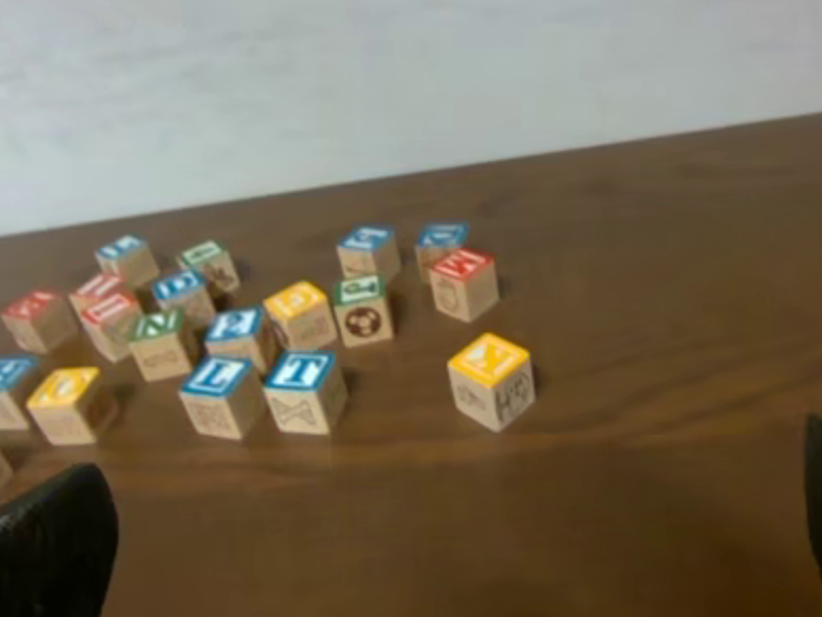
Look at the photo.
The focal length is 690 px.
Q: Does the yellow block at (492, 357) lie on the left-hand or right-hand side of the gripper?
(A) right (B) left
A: A
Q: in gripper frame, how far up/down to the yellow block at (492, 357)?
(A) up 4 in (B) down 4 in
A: B
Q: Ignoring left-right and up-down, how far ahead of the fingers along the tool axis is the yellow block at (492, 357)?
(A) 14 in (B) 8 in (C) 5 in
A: B
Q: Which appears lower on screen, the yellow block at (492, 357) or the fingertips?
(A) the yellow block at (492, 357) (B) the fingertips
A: B
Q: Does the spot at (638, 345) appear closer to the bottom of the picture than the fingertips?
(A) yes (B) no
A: B
